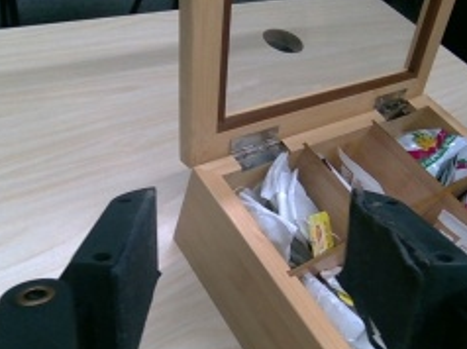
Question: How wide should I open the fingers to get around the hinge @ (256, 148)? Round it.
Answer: 2 cm

